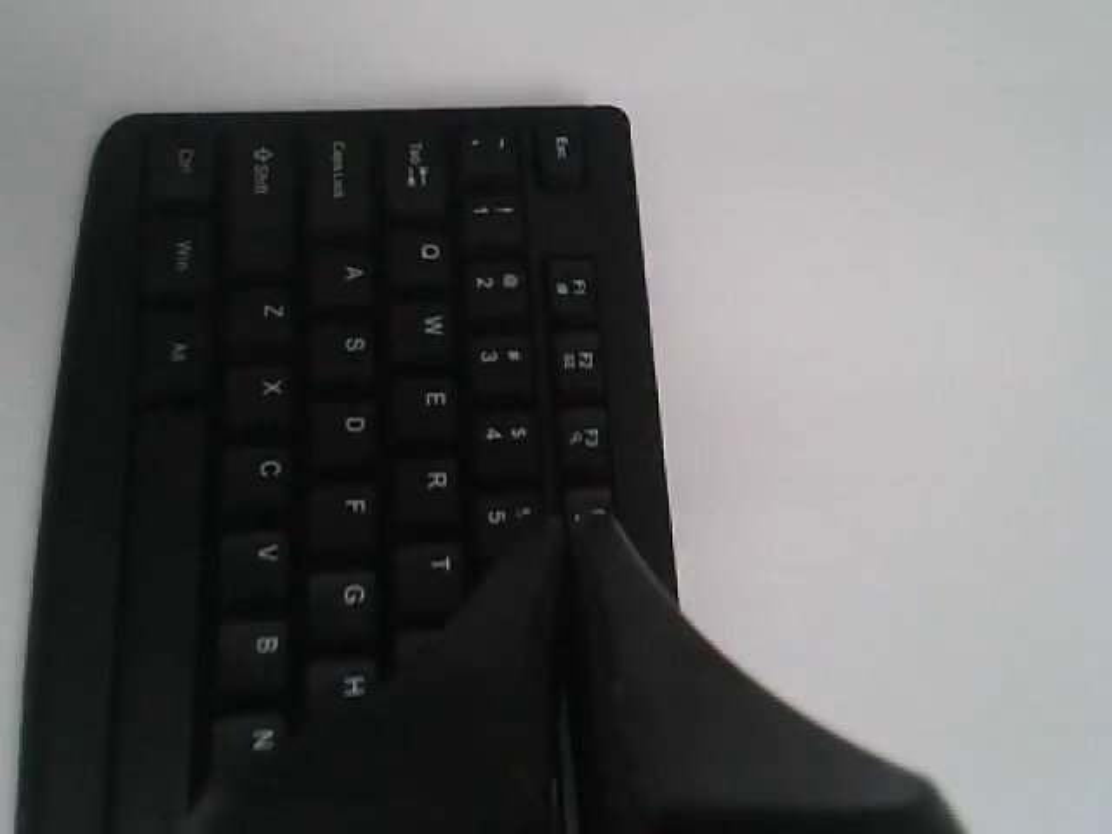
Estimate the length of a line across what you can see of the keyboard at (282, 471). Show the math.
True span ≈ 14.6 cm
Edges: (48, 476), (663, 465)
Span in the image = √((663 - 48)² + (476 - 465)²) = 615 px
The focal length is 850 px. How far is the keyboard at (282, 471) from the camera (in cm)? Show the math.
Distance = focal length · true span / span in the image = 850 · 14.6 / 615 = 20.2 cm
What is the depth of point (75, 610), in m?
0.193
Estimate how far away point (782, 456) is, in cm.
23.4
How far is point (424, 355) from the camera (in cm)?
21.3
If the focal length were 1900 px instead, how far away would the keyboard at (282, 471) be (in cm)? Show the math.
Distance = focal length · true span / span in the image = 1900 · 14.6 / 615 = 45.1 cm
